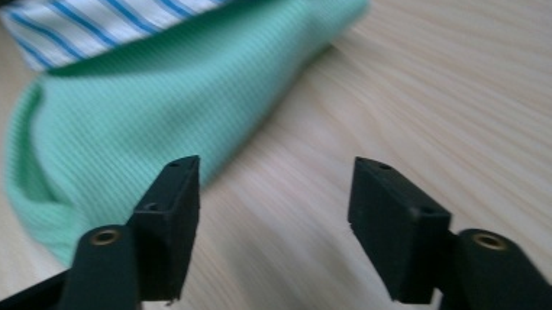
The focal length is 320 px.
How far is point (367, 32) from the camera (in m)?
0.18
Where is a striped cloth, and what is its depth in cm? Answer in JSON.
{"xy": [67, 25], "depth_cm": 12.4}
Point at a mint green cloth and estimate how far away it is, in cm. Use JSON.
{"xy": [162, 102], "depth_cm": 12.7}
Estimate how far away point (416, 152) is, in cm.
14.0
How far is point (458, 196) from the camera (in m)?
0.13
